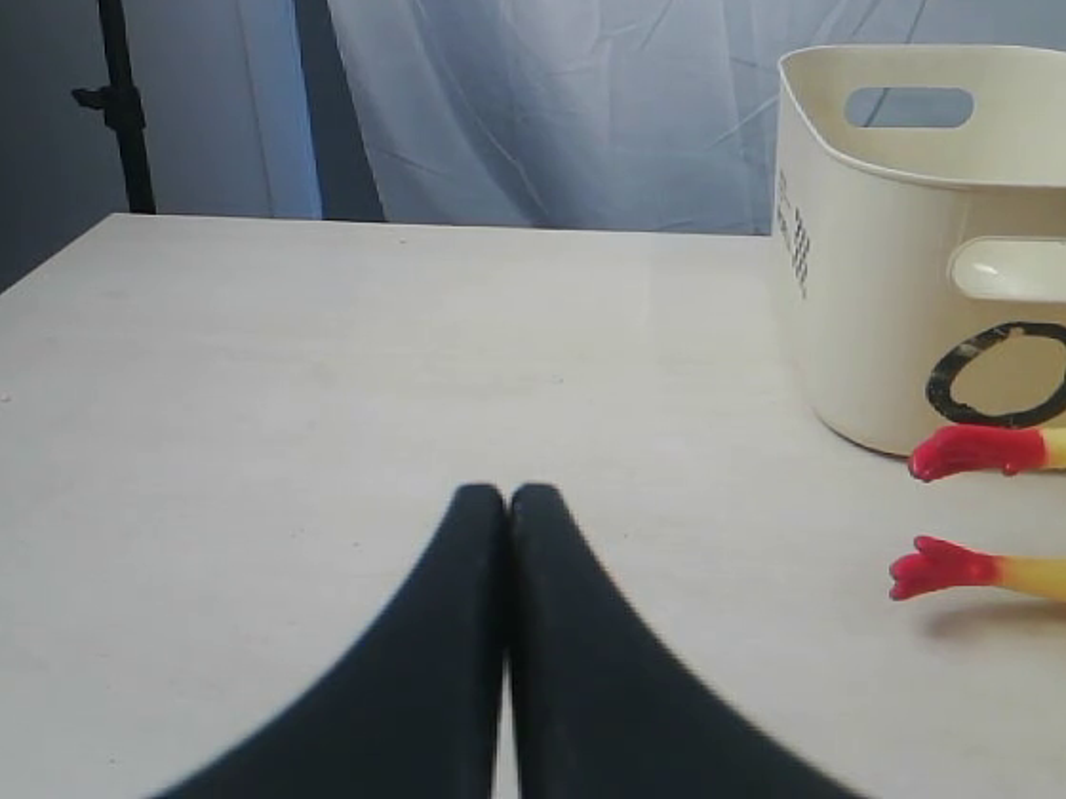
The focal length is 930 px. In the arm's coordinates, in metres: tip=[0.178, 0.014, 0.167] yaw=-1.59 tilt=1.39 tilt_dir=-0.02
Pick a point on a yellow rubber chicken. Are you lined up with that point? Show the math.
Yellow rubber chicken: pixel (962, 448)
Spot straight below the gripper: below the image
Offset right in the image ≈ 0.149 m
Offset up in the image ≈ 0.152 m
Image right, in the arm's axes = (cos(yaw), sin(yaw)) = (cos(-1.59), sin(-1.59)) = (-0.019, -1.000)
Image up, in the arm's axes = (-sin(yaw), cos(yaw)) = (1.000, -0.019)
Move = offset right × image right + offset up × image up = 0.149 × (-0.019, -1.000) + 0.152 × (1.000, -0.019) = (0.149, -0.152) m
Target = tip + move = (0.178, 0.014) + (0.149, -0.152) = (0.327, -0.138) m
Distance to move = √(0.149² + (-0.152)²) = 0.213 m
Lined up (within 0.02 m)? 0.213 ≥ 0.02, so no
